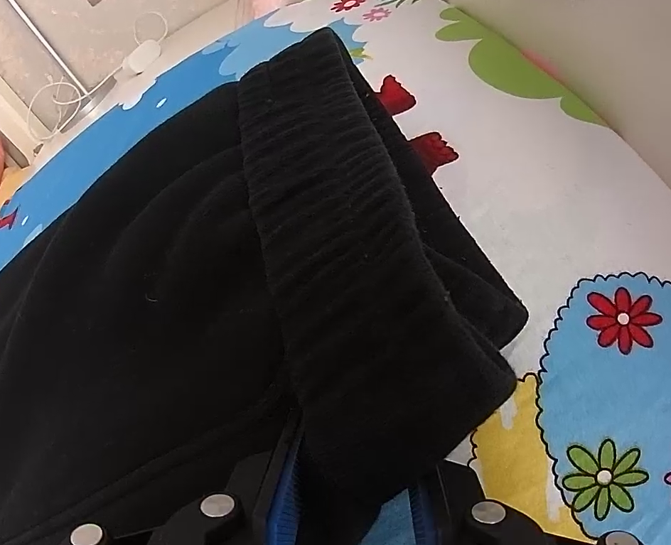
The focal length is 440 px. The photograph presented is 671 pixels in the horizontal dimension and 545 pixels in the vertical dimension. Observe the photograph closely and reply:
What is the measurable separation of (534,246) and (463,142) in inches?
2.70

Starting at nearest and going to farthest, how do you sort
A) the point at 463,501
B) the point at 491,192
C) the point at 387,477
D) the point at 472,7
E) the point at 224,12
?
the point at 463,501
the point at 387,477
the point at 491,192
the point at 472,7
the point at 224,12

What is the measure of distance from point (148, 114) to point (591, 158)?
1.271 ft

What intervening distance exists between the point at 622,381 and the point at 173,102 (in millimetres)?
407

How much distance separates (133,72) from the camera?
25.98 inches

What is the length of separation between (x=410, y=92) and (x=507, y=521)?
0.222 meters

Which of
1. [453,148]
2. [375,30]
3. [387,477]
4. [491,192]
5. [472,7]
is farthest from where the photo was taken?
[375,30]

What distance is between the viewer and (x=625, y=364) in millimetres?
113

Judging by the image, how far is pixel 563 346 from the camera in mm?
124

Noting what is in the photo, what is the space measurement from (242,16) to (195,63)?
27.6cm

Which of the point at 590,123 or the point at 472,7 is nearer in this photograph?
the point at 590,123

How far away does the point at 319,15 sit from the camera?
36.8 cm

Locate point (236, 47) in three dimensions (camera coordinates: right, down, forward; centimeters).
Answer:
(-10.2, -22.9, 39.7)

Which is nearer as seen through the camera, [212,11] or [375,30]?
[375,30]

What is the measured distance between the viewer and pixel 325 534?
0.107 m

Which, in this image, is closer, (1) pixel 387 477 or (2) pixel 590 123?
(1) pixel 387 477

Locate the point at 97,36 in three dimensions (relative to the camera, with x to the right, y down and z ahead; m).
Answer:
(-0.507, -0.510, 0.734)

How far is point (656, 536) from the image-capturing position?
0.081 meters

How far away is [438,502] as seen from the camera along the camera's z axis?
0.079 metres

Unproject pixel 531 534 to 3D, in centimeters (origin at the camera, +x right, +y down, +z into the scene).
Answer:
(3.5, 4.7, 6.3)

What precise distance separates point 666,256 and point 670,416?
0.059m

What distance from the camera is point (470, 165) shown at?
182mm

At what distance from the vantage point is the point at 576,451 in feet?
0.345
